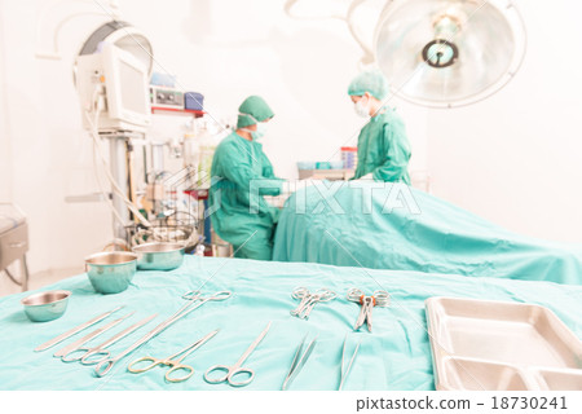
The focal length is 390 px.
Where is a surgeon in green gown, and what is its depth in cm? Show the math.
Pixel: (245, 185)
Opposite edges: (245, 258), (246, 98)
Size in pixels = √((246 - 245)² + (258 - 98)²) = 160 px
Actual size ≈ 101.7 cm
Distance = focal length · actual size / size in pixels = 390 · 101.7 / 160 = 247.9 cm
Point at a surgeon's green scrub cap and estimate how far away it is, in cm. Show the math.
Pixel: (370, 84)
Opposite edges: (349, 84), (387, 84)
Size in pixels = 387 - 349 = 38 px
Actual size ≈ 23.9 cm
Distance = focal length · actual size / size in pixels = 390 · 23.9 / 38 = 245.3 cm
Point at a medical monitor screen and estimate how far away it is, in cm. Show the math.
Pixel: (132, 88)
Opposite edges: (122, 60), (140, 113)
Size in pixels = √((140 - 122)² + (113 - 60)²) = 56 px
Actual size ≈ 28.1 cm
Distance = focal length · actual size / size in pixels = 390 · 28.1 / 56 = 195.7 cm
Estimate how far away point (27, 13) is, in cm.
264.1
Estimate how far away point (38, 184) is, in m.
2.810
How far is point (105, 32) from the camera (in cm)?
204.6
